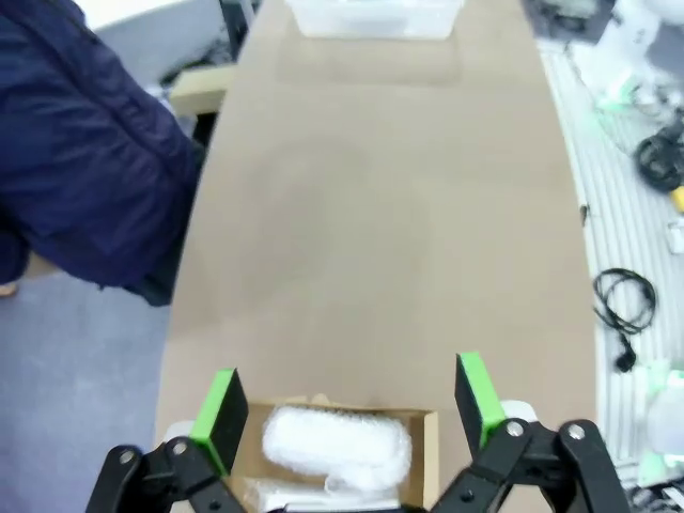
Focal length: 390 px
### The surface at x=422, y=24 closer than the surface at x=522, y=235? True or false?
False.

### What's the range from the camera to the surface at x=313, y=415?
0.384 meters.

### For this image, is the surface at x=21, y=361 less than 2.6 meters away from the camera? True or false?
True.

